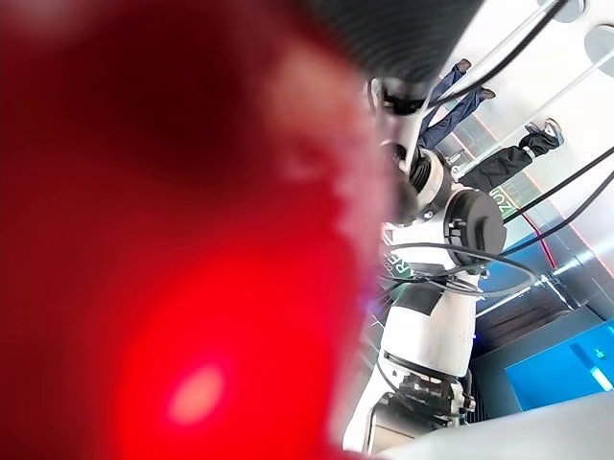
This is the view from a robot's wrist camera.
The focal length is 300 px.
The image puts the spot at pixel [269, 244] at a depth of 105 mm.
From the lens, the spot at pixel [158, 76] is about 118 mm away.
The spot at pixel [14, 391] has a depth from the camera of 54 mm.
